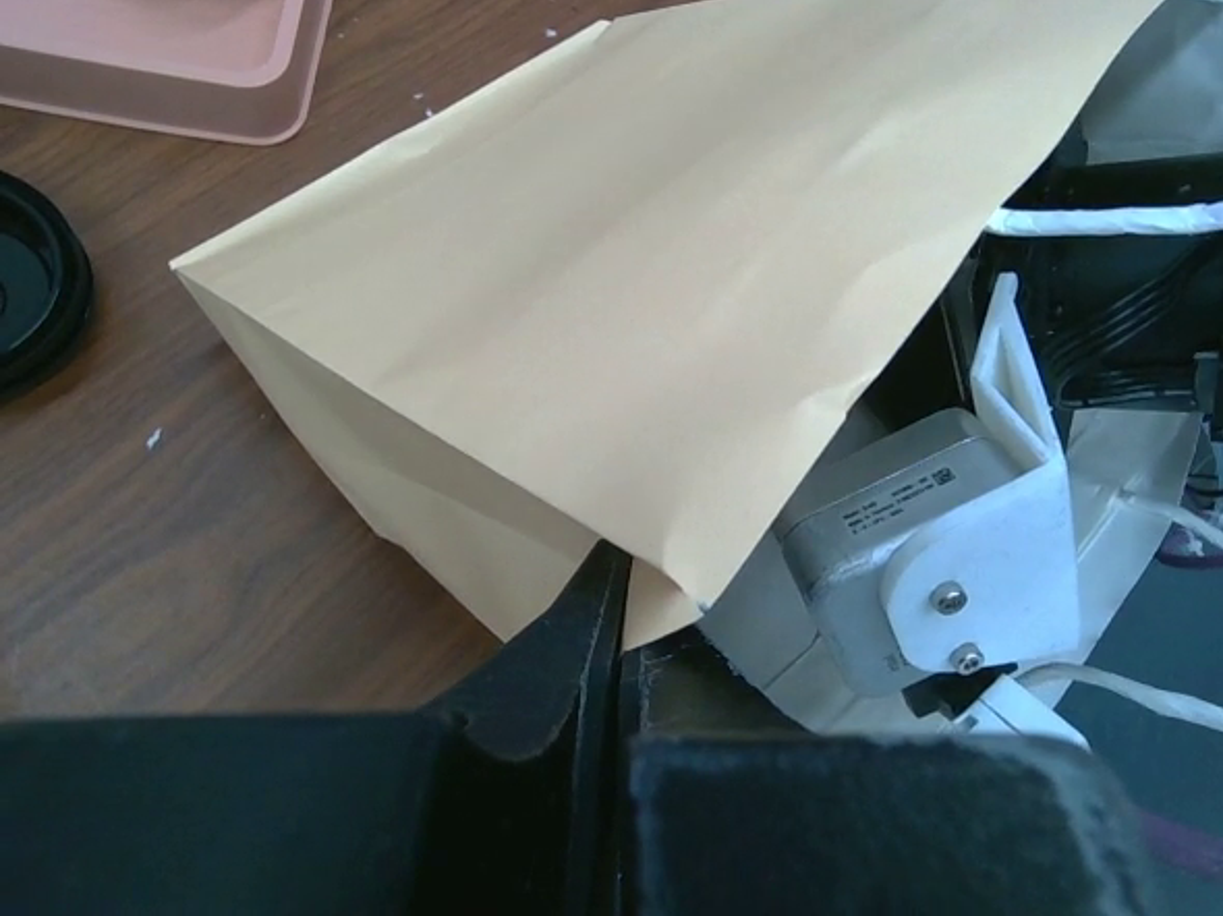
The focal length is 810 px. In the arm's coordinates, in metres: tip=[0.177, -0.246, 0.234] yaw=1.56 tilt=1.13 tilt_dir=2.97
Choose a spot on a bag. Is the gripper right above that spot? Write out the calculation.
Bag: at (620, 274)
Going straight down, the gripper lands at: (632, 558)
Offset right in the image ≈ -0.005 m
Offset up in the image ≈ 0.054 m
Image right, in the arm's axes = (cos(yaw), sin(yaw)) = (cos(1.56), sin(1.56)) = (0.011, 1.000)
Image up, in the arm's axes = (-sin(yaw), cos(yaw)) = (-1.000, 0.011)
Move = offset right * image right + offset up * image up = -0.005 * (0.011, 1.000) + 0.054 * (-1.000, 0.011) = (-0.054, -0.004) m
Goal = tip + move = (0.177, -0.246) + (-0.054, -0.004) = (0.123, -0.250) m
Distance to move = sqrt((-0.054)^2 + (-0.004)^2) = 0.054 m
Lined up (within 0.02 m)? 0.054 >= 0.02, so no
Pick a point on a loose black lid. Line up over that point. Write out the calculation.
Loose black lid: at (32, 293)
Going straight down, the gripper lands at: (632, 558)
Offset right in the image ≈ -0.179 m
Offset up in the image ≈ 0.112 m
Image right, in the arm's axes = (cos(yaw), sin(yaw)) = (cos(1.56), sin(1.56)) = (0.011, 1.000)
Image up, in the arm's axes = (-sin(yaw), cos(yaw)) = (-1.000, 0.011)
Move = offset right * image right + offset up * image up = -0.179 * (0.011, 1.000) + 0.112 * (-1.000, 0.011) = (-0.114, -0.178) m
Goal = tip + move = (0.177, -0.246) + (-0.114, -0.178) = (0.063, -0.424) m
Distance to move = sqrt((-0.114)^2 + (-0.178)^2) = 0.211 m
Lined up before the move (within 0.02 m)? 0.211 >= 0.02, so no
